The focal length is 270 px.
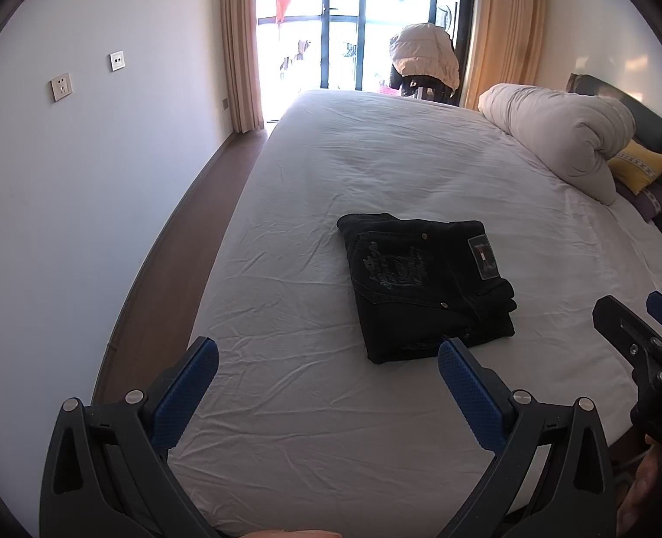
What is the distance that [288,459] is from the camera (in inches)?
9.62

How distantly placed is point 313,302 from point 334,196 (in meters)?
0.27

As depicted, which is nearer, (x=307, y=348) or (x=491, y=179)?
(x=307, y=348)

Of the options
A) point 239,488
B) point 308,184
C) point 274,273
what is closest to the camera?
point 239,488

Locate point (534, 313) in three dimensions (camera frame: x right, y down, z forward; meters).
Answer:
(0.364, 0.081, 0.375)

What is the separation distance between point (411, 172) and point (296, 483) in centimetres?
70.2

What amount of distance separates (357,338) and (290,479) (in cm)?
20.3

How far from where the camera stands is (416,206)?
552 mm

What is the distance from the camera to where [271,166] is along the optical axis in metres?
0.65

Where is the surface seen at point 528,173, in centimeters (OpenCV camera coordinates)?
(75.1, -36.2, 76.3)

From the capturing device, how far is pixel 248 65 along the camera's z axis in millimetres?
1840

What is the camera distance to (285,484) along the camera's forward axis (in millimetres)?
223

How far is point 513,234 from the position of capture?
20.18 inches

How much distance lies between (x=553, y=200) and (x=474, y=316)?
68.8 cm

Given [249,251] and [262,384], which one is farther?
[249,251]

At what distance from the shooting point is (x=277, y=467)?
237 mm

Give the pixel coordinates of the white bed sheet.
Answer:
(292,417)

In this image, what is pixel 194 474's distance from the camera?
215 mm
